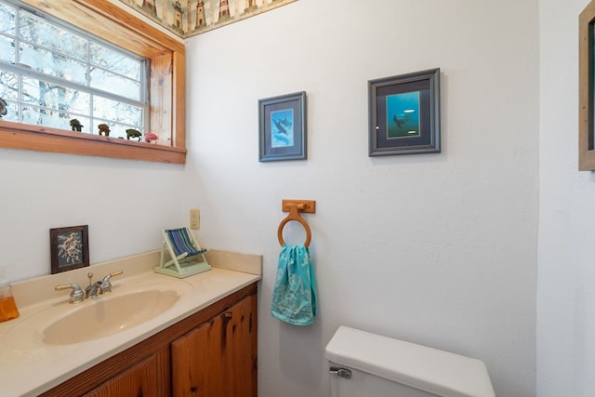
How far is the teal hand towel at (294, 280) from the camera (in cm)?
118.1
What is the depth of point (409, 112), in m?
1.025
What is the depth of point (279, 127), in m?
1.263
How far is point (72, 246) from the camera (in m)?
1.097
